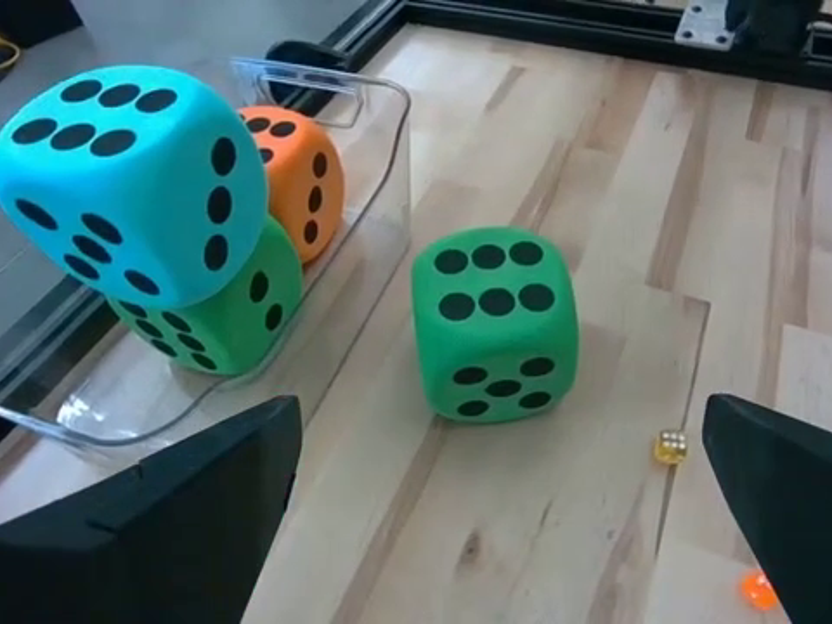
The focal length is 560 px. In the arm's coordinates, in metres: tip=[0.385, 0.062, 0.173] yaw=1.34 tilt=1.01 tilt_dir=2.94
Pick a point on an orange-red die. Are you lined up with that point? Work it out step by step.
Orange-red die: pixel (299, 153)
Where the gripper would land if lowered vertically: (500, 611)
Gap right in the picture ~ -0.112 m
Gap up in the picture ~ 0.241 m
Picture right, in the arm's axes = (cos(yaw), sin(yaw)) = (cos(1.34), sin(1.34)) = (0.229, 0.973)
Picture up, in the arm's axes = (-sin(yaw), cos(yaw)) = (-0.973, 0.229)
Move = gap right * picture right + gap up * picture up = -0.112 * (0.229, 0.973) + 0.241 * (-0.973, 0.229) = (-0.260, -0.054) m
Target = tip + move = (0.385, 0.062) + (-0.260, -0.054) = (0.125, 0.008) m
Length of the move = sqrt((-0.260)**2 + (-0.054)**2) = 0.266 m
Lined up (within 0.02 m)? 0.266 >= 0.02, so no
